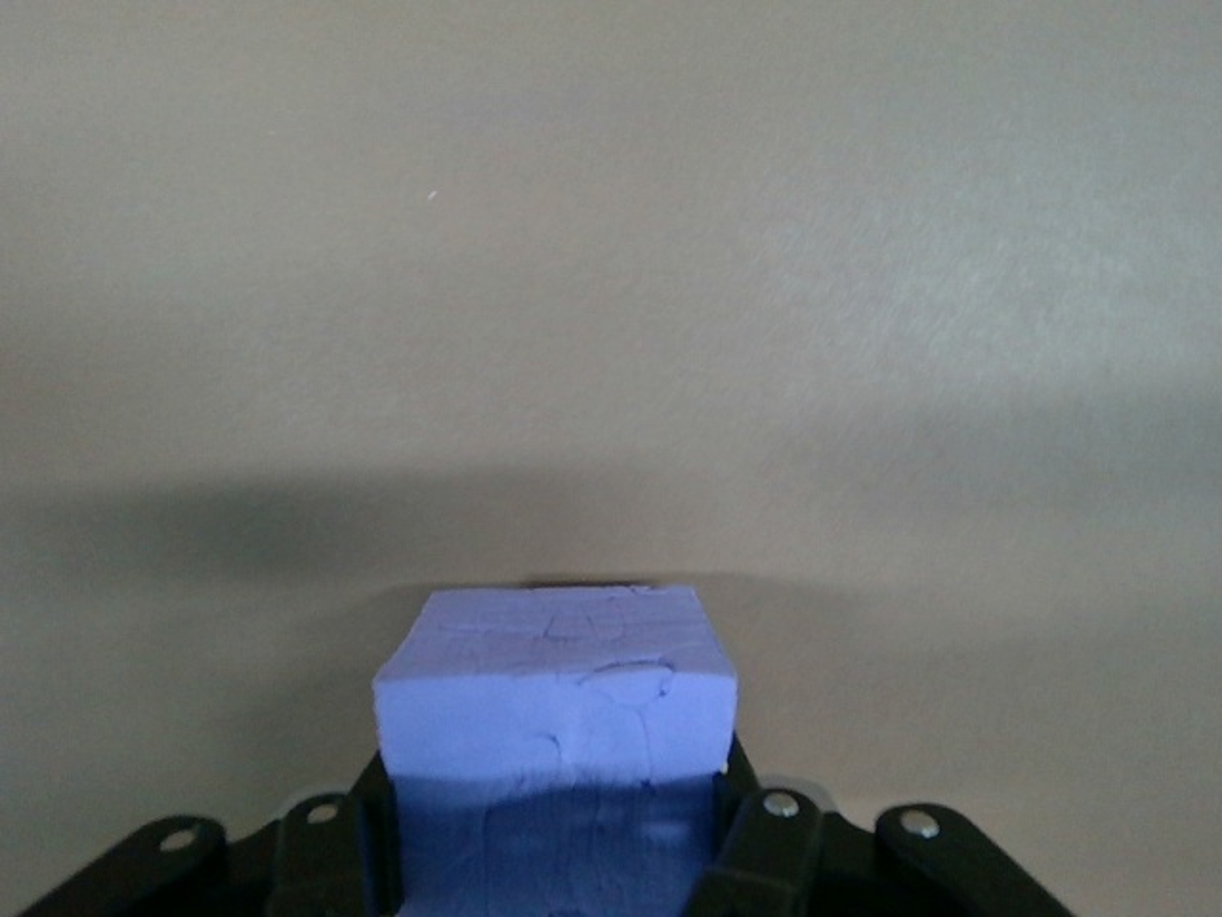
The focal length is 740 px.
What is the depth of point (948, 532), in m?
0.201
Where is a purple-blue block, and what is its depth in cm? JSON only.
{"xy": [558, 721], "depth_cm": 12.0}
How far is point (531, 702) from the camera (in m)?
0.119
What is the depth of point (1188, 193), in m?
0.192
